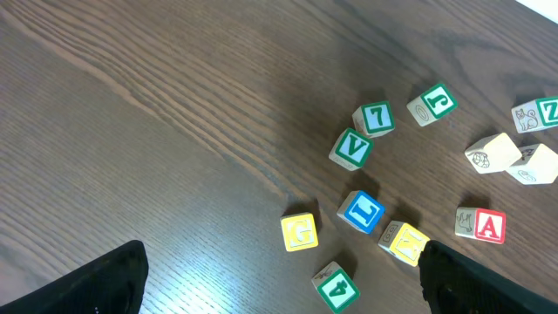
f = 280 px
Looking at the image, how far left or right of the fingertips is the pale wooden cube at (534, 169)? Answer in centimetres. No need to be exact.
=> 25 centimetres right
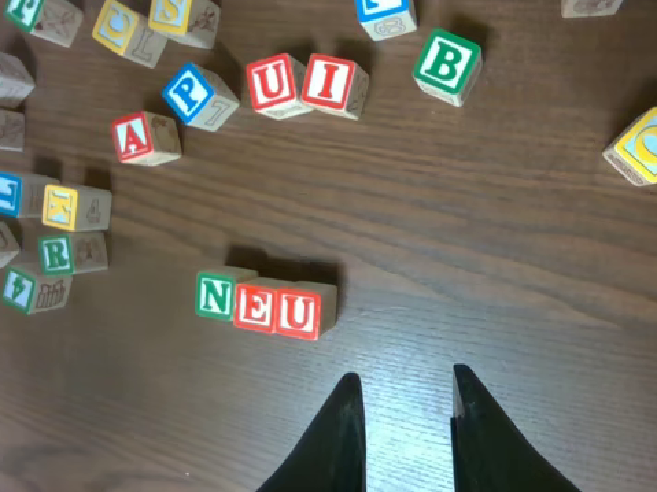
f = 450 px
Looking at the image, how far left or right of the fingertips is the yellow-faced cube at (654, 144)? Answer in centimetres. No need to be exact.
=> 13 centimetres right
